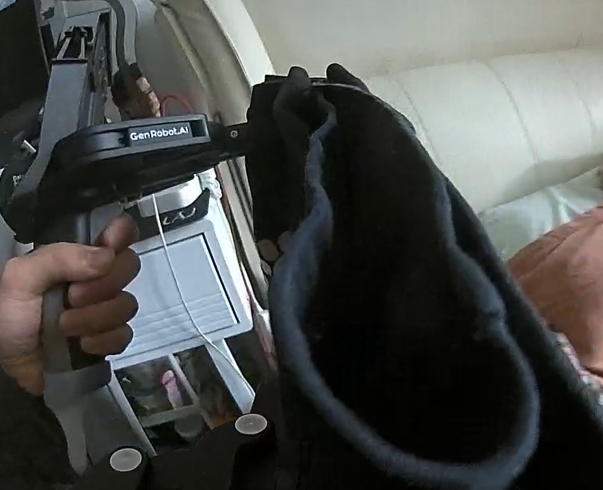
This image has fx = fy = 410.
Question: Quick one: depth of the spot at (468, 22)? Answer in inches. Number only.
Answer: 33.1

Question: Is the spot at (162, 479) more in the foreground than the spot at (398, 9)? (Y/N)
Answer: Y.

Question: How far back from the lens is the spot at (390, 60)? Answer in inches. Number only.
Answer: 32.2

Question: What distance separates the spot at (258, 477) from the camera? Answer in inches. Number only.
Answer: 3.0

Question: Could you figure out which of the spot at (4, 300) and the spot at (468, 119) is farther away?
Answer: spot at (468, 119)

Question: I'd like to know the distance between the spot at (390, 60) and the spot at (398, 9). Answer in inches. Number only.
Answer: 4.8

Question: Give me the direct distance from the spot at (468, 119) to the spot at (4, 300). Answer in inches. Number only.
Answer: 31.9

